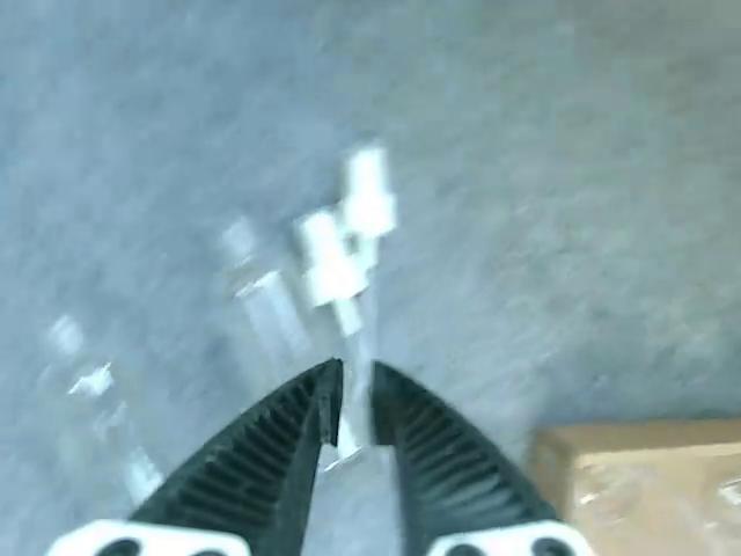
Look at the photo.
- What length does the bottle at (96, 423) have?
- It comes to about 94 mm.
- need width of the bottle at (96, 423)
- Somewhere near 45 mm.
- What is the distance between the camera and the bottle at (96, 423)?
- 241 mm, roughly.
